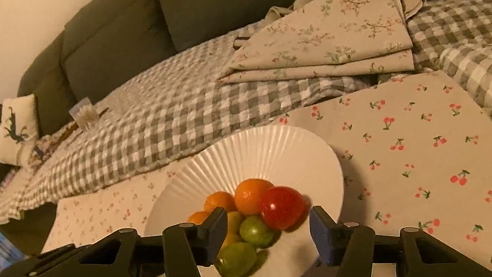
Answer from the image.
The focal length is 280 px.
**Question:** Suppose the picture is rotated 270 degrees counterclockwise. Is the cherry-print cloth located at (424,160) then in the bottom or top half?
(1) top
(2) bottom
**Answer:** (2)

**Question:** If an object sitting exactly at the photo's centre swapped places with the cherry-print cloth located at (424,160), which way would that object move, left or right?
(1) left
(2) right
**Answer:** (2)

